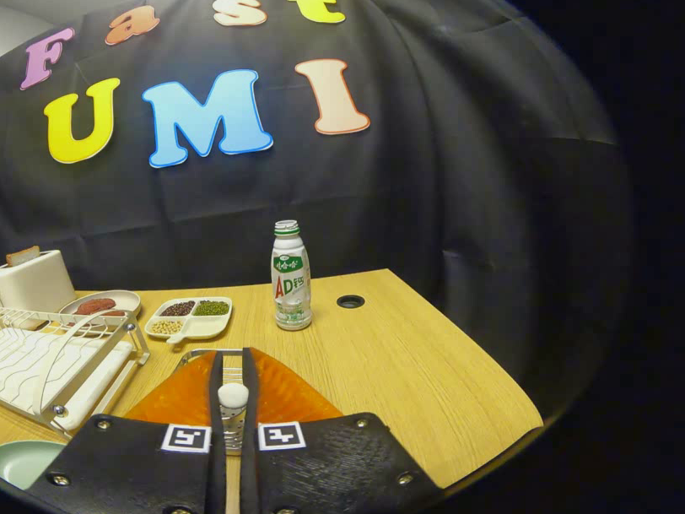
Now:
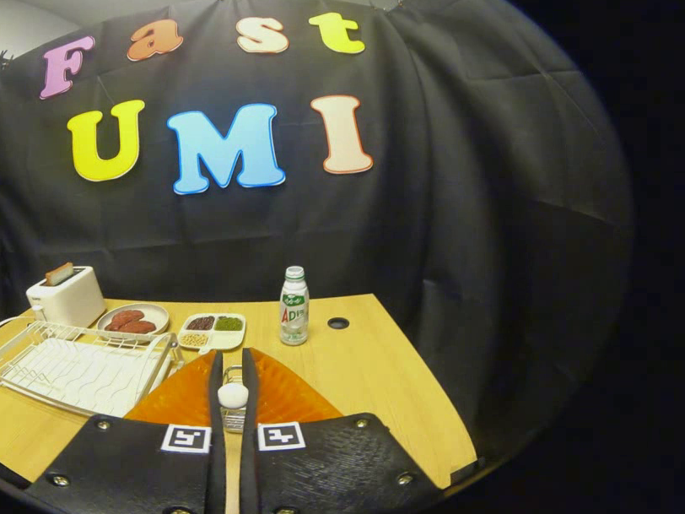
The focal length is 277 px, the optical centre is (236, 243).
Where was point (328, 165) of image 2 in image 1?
[320, 125]
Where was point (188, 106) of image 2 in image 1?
[164, 79]
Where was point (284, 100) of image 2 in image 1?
[266, 67]
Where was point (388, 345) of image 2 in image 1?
[418, 322]
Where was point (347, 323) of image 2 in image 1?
[361, 301]
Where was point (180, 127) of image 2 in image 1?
[155, 99]
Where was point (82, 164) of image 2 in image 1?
[56, 147]
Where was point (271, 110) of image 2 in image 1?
[252, 75]
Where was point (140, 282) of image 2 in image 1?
[116, 270]
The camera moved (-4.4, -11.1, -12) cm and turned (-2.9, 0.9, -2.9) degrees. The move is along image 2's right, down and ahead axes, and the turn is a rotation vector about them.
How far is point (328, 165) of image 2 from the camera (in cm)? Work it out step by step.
Match in image 1: (320, 125)
Lens distortion: too large to triangulate
Depth by eye ~ 76.0 cm
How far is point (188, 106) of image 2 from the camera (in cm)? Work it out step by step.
Match in image 1: (164, 79)
Lens distortion: too large to triangulate
Depth by eye ~ 73.0 cm
